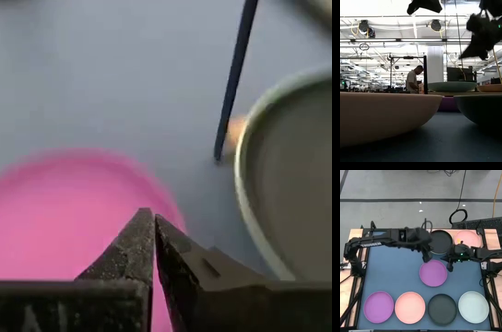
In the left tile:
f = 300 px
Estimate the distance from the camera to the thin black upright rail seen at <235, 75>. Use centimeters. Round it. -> 21 centimetres.
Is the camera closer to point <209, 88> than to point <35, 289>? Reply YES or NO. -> NO.
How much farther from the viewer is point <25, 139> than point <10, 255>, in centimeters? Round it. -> 7 centimetres.
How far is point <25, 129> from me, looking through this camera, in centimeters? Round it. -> 31 centimetres.
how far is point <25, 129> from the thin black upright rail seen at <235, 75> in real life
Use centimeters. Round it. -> 22 centimetres.
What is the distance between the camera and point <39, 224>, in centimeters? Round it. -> 24 centimetres.
